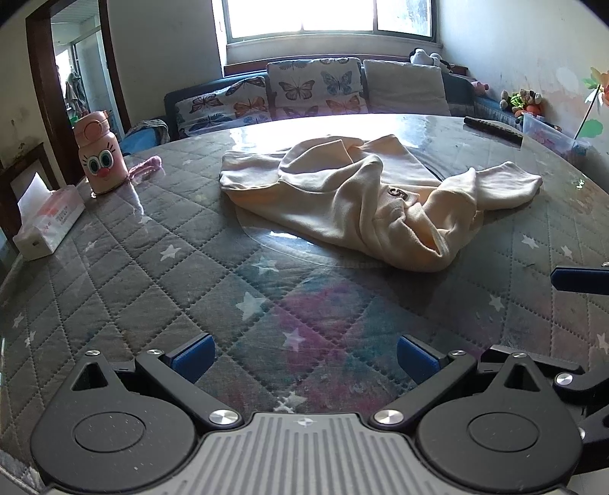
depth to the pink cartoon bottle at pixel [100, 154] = 0.37 m
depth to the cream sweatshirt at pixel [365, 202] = 0.24 m
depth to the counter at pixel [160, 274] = 0.25 m
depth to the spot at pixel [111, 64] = 1.30 m
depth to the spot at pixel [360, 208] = 0.24 m
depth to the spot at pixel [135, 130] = 1.36 m
